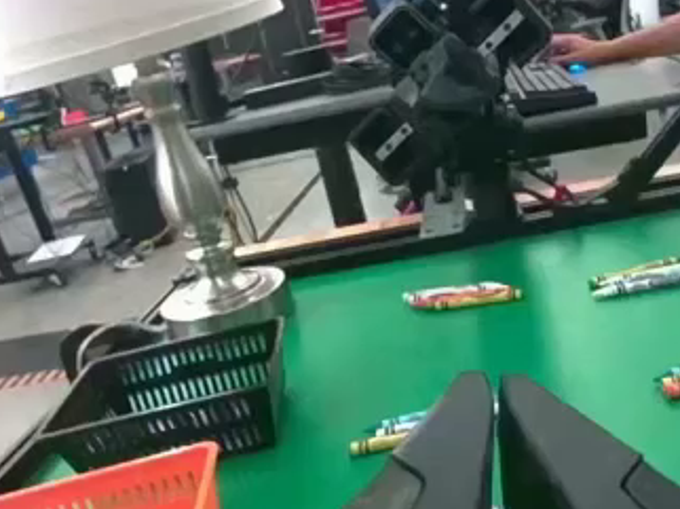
(1) To slide the orange crayon at 676,385 to the nearest side edge of the photo, which way should it move, right or left?
A: right
B: left
Solution: A
(2) To increase the gap between the yellow crayon at 364,444 and the orange crayon at 676,385 by moving only the yellow crayon at 364,444, do I sweep it left or right in the image?
A: left
B: right
Solution: A
